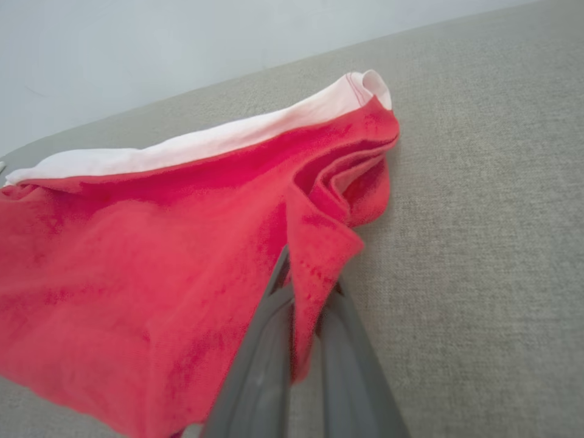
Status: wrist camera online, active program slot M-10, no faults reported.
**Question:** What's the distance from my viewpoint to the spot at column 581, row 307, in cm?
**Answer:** Roughly 8.8 centimeters

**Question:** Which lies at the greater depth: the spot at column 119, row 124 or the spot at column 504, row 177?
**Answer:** The spot at column 119, row 124

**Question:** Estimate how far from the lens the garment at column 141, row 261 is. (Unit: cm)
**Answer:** Roughly 14.8 centimeters

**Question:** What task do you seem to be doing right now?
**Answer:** I seem to be grasping a piece of red fabric to move or fold it.

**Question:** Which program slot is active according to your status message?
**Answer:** The active program slot is M-10.

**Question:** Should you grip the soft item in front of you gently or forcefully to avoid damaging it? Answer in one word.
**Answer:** Gently.

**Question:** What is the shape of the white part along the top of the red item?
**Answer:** It is a long, narrow strip that curls over at one end.

